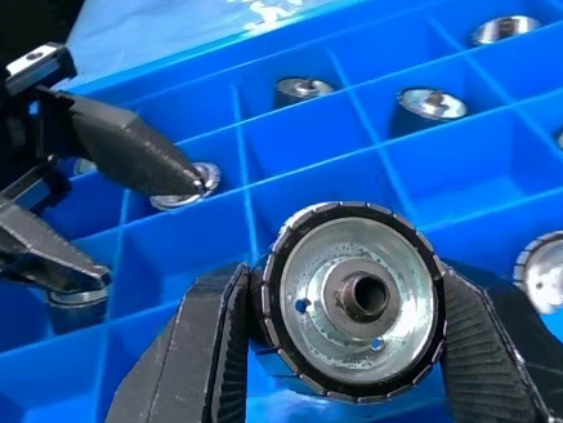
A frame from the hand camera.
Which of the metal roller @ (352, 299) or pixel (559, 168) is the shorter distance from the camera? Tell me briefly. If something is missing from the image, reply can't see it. The metal roller @ (352, 299) is nearer.
